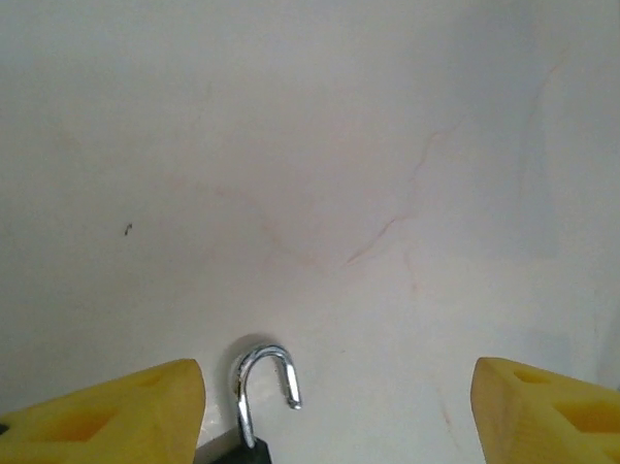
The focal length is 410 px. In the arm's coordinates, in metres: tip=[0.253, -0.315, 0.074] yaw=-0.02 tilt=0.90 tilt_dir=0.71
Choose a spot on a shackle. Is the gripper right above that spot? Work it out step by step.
Shackle: at (246, 410)
Spot straight below the gripper: (227, 349)
Gap right in the image ~ 0.005 m
Gap up in the image ~ -0.021 m
Image right, in the arm's axes = (cos(yaw), sin(yaw)) = (cos(-0.02), sin(-0.02)) = (1.000, -0.020)
Image up, in the arm's axes = (-sin(yaw), cos(yaw)) = (0.020, 1.000)
Move = gap right * image right + gap up * image up = 0.005 * (1.000, -0.020) + (-0.021) * (0.020, 1.000) = (0.005, -0.021) m
Target = tip + move = (0.253, -0.315) + (0.005, -0.021) = (0.258, -0.336) m
Distance to move = sqrt(0.005**2 + (-0.021)**2) = 0.022 m
Lined up (within 0.02 m)? 0.022 >= 0.02, so no
